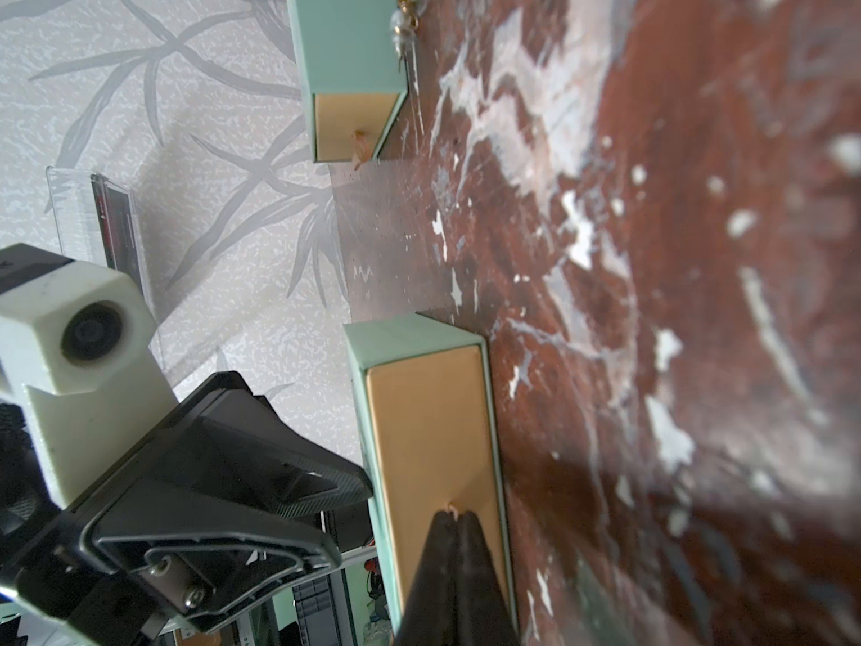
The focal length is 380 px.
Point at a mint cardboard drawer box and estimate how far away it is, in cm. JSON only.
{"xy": [342, 4], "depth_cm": 13.2}
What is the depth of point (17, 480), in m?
0.169
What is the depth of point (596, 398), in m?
0.066
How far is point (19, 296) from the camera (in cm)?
11.3
